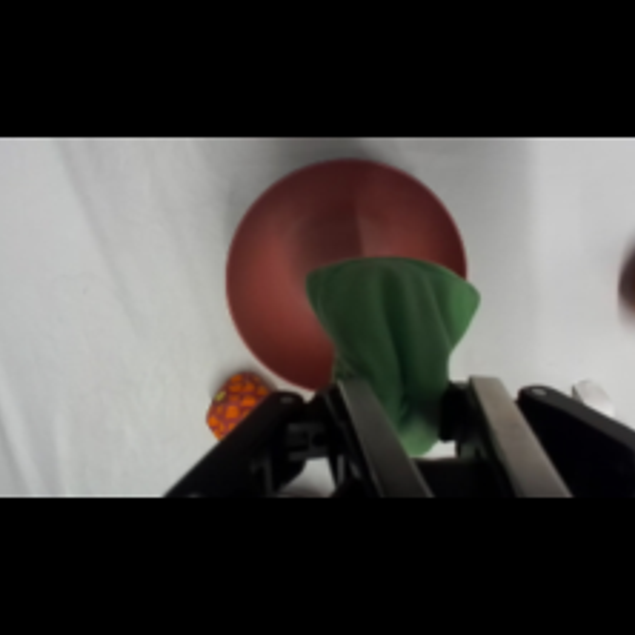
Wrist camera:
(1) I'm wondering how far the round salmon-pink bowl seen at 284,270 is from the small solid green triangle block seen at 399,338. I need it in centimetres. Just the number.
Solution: 18
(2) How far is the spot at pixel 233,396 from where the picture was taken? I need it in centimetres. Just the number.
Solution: 29
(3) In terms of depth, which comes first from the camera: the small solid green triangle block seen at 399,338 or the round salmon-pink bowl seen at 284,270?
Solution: small solid green triangle block
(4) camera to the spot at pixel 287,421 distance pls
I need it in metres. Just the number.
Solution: 0.10
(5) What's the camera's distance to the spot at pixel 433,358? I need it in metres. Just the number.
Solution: 0.13
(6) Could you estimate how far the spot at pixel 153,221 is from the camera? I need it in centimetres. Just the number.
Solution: 29
